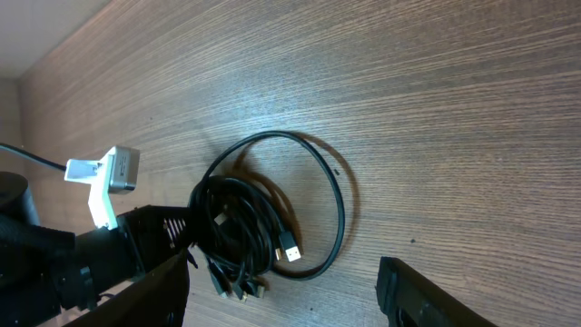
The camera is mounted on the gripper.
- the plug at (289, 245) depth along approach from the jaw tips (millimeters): 156
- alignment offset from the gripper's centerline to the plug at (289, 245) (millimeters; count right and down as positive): 1, 122
